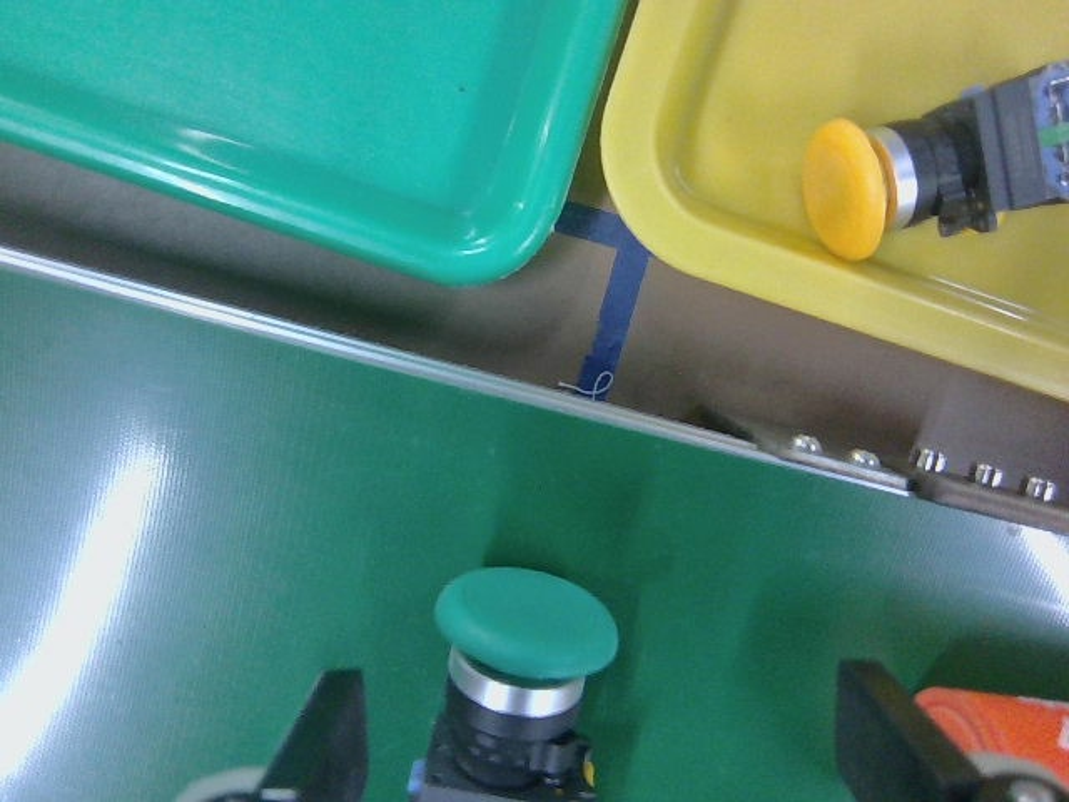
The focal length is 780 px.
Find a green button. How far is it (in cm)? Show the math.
Location: (528, 625)
Opposite edges: (440, 595), (613, 652)
Span in the image = √((613 − 440)² + (652 − 595)²) = 182 px
Actual span ≈ 3.9 cm
Distance from the camera = focal length × actual span ÷ span in the image = 780 × 3.9 ÷ 182 = 16.7 cm
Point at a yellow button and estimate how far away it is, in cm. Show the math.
Location: (844, 191)
Opposite edges: (827, 123), (860, 257)
Span in the image = √((860 − 827)² + (257 − 123)²) = 138 px
Actual span ≈ 3.7 cm
Distance from the camera = focal length × actual span ÷ span in the image = 780 × 3.7 ÷ 138 = 20.9 cm
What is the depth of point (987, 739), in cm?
17.5
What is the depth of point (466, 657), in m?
0.158
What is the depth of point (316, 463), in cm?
17.4
